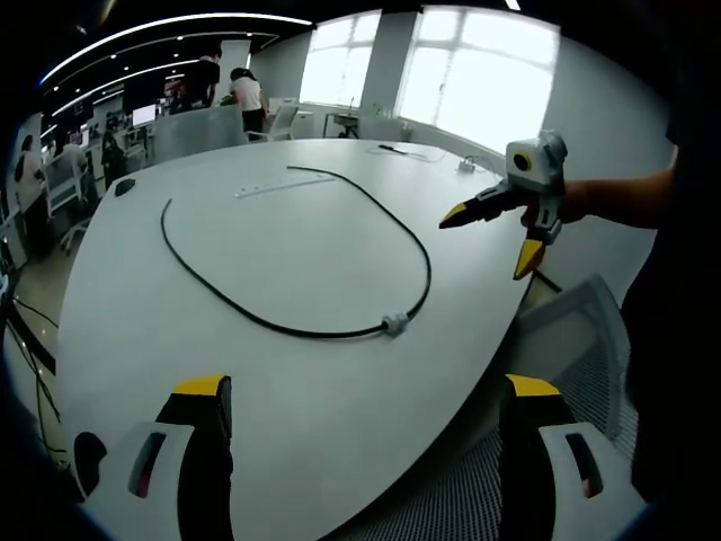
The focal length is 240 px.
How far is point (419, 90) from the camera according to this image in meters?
2.32

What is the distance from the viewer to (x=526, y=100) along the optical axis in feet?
4.88

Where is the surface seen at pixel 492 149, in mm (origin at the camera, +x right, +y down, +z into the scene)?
(1373, -1325, 2037)

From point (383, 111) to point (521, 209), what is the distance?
2680mm

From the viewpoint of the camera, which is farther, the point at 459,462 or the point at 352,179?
the point at 352,179

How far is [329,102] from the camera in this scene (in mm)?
3383

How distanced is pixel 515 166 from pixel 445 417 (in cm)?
31.1

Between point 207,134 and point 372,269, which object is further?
point 207,134

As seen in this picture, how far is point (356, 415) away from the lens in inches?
7.86

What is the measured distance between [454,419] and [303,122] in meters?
4.05

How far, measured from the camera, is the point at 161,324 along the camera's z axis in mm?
211

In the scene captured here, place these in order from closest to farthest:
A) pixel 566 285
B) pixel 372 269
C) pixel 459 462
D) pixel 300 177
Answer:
pixel 459 462 → pixel 372 269 → pixel 300 177 → pixel 566 285

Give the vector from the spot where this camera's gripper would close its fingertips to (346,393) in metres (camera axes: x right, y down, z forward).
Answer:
(-0.021, 0.061, 0.100)

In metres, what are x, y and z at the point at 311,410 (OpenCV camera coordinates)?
(-0.050, 0.129, 0.194)

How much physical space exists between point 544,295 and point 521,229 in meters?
1.73

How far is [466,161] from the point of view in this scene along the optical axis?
1350 millimetres

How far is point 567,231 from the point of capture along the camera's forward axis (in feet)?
5.61

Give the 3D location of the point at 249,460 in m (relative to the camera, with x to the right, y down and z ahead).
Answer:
(-0.099, 0.162, 0.140)

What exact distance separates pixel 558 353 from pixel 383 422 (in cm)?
23.6

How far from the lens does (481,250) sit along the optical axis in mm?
504

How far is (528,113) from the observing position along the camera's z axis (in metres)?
1.54

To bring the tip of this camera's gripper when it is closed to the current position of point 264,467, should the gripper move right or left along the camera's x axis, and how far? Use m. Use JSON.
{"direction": "left", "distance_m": 0.089}

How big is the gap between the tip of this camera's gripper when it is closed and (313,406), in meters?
0.12

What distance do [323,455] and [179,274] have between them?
0.31m

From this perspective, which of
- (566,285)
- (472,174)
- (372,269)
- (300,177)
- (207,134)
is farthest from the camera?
(566,285)

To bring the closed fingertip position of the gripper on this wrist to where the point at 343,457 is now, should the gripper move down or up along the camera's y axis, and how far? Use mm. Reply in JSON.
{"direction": "down", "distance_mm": 104}

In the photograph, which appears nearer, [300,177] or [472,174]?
[300,177]
